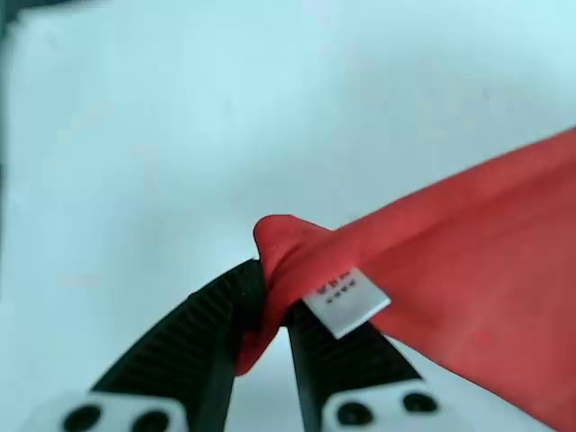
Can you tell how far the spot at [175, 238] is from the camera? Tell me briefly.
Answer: Roughly 400 mm.
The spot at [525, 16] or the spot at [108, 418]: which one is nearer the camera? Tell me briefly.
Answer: The spot at [108, 418] sits closer.
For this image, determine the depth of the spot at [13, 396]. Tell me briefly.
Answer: 432 mm from the camera.
